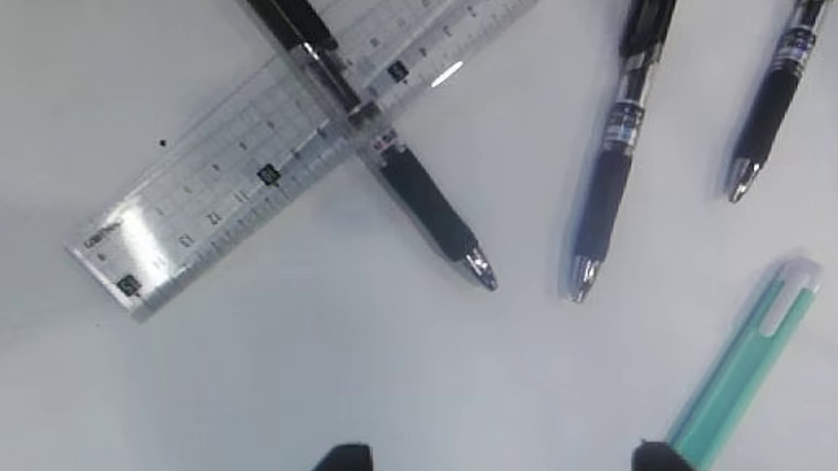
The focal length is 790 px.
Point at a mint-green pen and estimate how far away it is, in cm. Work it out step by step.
Pixel: (745, 371)
Endpoints: (726, 347), (768, 374)
Size in the image = √((768 - 726)² + (374 - 347)²) = 50 px
Physical size ≈ 1.8 cm
Depth = focal length × physical size / size in the image = 790 × 1.8 / 50 = 28.4 cm
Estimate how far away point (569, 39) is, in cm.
27.7
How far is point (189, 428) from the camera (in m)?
0.234
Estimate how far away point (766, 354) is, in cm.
30.1
